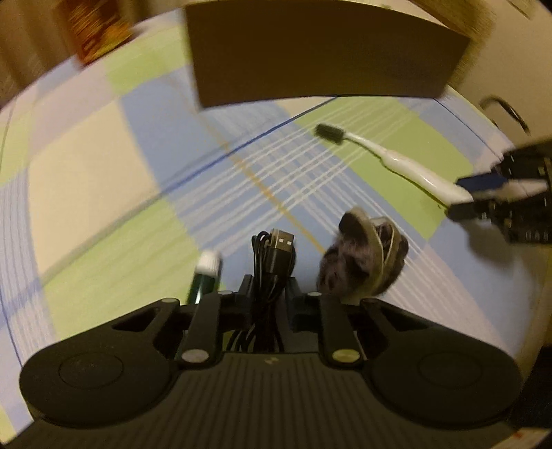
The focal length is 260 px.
Prompt: To reach the dark furry scrunchie located at (365, 257) starting at the white cap located at (208, 262), which would be the wrong way to move in the image, right or left?
Response: left

Prompt: Suppose the robot spins its wrist half a turn around the camera's viewing axis. Would the dark furry scrunchie located at (365, 257) then appear left or right of the white cap located at (208, 262)?
Response: left

